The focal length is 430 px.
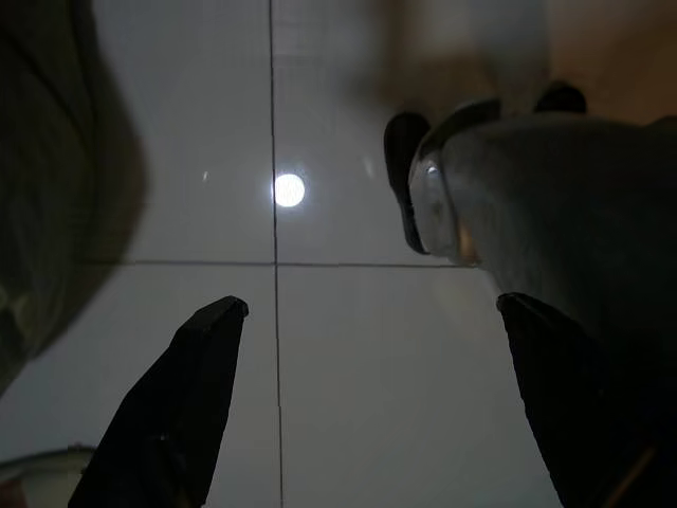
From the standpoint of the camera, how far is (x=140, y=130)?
1.807ft

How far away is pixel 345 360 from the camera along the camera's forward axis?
0.67 m

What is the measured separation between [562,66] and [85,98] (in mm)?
583

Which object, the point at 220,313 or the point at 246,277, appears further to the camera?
the point at 246,277

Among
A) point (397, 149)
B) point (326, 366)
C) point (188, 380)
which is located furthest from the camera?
point (326, 366)

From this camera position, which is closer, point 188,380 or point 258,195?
point 188,380

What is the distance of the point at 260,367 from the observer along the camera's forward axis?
0.67m

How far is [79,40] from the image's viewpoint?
507 millimetres

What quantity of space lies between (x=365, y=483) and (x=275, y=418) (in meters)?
0.22

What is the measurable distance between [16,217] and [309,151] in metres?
0.33

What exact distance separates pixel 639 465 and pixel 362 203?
0.54 meters

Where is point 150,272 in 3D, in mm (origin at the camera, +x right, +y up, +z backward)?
(-273, -31, -608)

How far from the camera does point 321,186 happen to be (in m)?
0.59

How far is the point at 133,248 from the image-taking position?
1.950 feet

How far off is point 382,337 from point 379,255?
131mm

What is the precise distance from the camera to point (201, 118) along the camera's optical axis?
552mm

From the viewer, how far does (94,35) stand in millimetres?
508

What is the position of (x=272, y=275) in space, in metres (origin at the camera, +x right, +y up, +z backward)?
(-0.101, -0.036, -0.619)

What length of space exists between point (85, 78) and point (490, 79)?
504 mm

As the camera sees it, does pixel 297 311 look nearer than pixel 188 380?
No

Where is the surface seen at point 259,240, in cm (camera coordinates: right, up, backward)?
(-11.7, 1.4, -60.8)

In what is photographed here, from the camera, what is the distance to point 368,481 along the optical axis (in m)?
0.78

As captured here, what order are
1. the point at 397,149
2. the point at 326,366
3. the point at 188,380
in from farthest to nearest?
1. the point at 326,366
2. the point at 397,149
3. the point at 188,380
